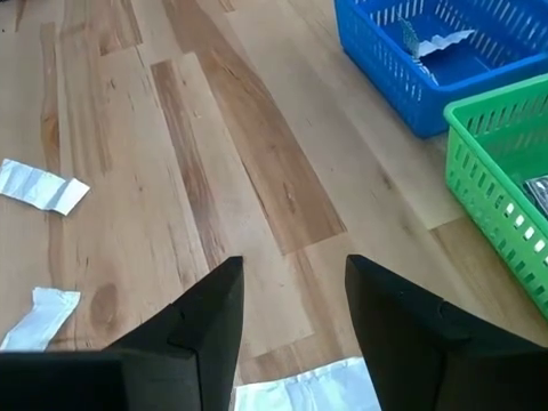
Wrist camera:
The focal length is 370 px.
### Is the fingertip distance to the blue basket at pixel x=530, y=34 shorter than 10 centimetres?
No.

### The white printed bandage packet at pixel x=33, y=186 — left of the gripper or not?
Yes.

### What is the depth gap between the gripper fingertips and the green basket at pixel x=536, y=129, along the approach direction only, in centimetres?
13.6

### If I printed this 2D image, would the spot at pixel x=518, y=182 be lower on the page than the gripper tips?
No.

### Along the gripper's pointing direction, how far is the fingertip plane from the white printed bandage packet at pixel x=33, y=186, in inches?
6.5

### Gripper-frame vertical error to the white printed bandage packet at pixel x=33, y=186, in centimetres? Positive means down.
+2.8

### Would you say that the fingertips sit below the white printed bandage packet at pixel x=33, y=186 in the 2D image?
Yes.

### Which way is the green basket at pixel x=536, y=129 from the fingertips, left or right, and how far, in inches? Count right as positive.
+6.2

